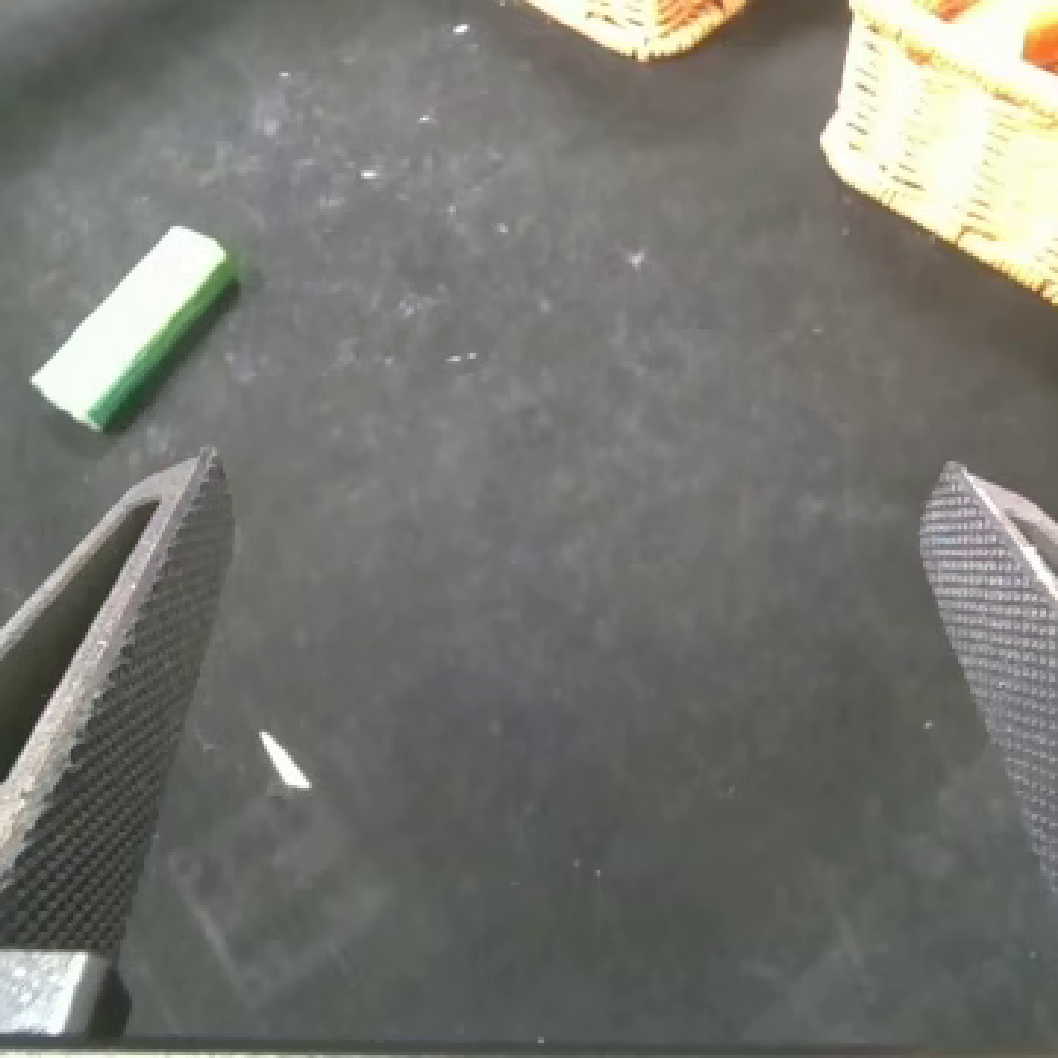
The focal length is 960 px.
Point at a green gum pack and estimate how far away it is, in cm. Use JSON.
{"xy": [136, 330], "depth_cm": 34.4}
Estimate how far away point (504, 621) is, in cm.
28.9
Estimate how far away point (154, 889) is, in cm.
27.1
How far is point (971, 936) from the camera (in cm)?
23.0
